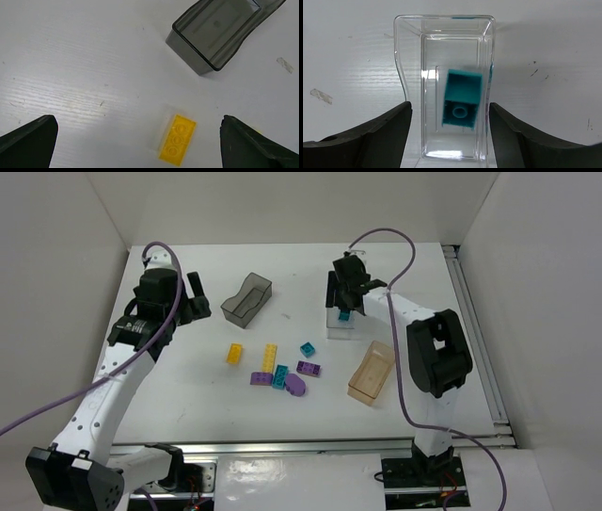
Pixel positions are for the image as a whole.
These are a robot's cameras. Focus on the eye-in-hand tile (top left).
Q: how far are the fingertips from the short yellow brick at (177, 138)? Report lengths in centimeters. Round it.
23 centimeters
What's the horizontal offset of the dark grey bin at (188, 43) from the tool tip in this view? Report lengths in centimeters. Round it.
right: 6 centimeters
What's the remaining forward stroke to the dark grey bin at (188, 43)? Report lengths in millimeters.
176 millimeters
